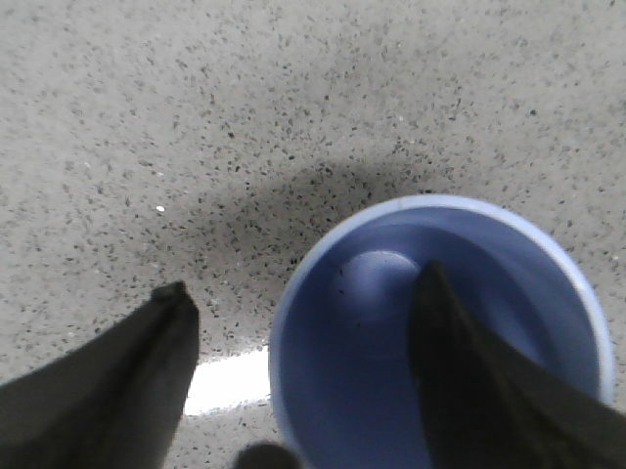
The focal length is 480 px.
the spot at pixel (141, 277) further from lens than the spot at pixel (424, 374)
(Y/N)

Y

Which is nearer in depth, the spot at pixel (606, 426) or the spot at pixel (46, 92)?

the spot at pixel (606, 426)

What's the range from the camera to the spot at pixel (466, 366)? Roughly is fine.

9 centimetres

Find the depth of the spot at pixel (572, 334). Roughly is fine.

12 centimetres

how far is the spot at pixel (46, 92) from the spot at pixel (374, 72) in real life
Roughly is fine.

15 centimetres

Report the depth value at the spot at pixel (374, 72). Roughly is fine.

23 centimetres

